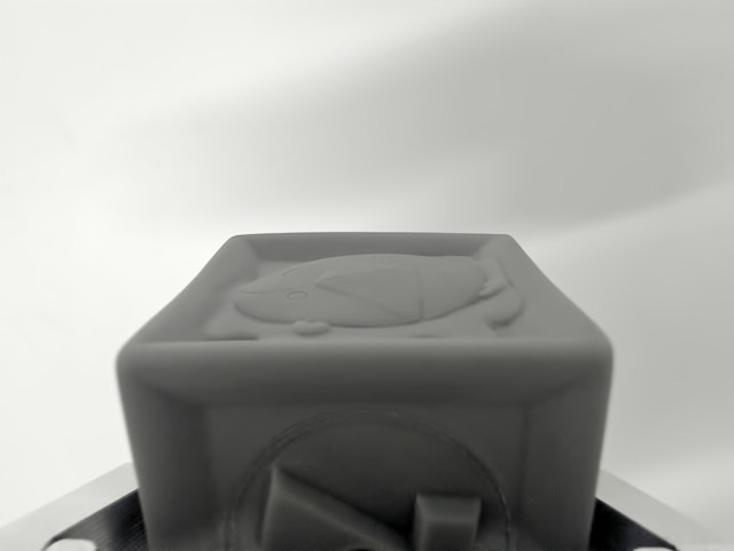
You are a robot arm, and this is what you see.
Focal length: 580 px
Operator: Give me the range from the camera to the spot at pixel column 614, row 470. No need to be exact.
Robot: 10 inches.
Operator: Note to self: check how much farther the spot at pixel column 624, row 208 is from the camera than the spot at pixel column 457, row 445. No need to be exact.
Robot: 6 inches.
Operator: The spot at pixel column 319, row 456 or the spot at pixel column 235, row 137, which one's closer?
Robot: The spot at pixel column 319, row 456.
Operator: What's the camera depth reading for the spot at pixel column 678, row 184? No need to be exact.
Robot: 9 inches.
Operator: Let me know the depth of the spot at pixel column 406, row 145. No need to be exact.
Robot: 9 inches.
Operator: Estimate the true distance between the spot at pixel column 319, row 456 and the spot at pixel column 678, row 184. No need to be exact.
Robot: 8 inches.
